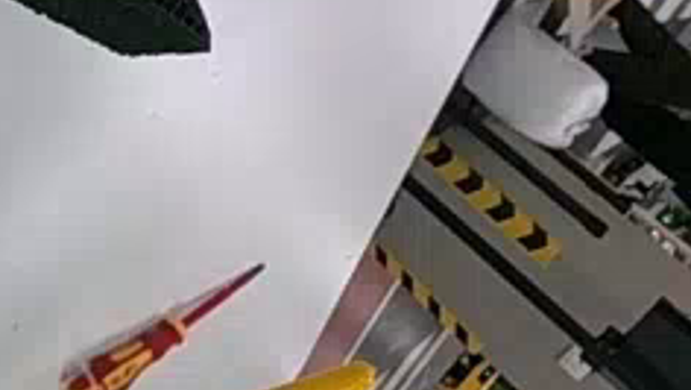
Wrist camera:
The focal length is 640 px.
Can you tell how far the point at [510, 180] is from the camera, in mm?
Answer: The camera is 2772 mm from the point at [510, 180].
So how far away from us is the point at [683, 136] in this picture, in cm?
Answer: The camera is 313.0 cm from the point at [683, 136].
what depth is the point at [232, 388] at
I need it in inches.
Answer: Roughly 32.6 in.
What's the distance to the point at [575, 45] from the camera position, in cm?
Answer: Its depth is about 280.4 cm.
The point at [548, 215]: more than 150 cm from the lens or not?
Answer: yes
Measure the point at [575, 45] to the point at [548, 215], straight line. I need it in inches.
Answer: It comes to 31.2 in.
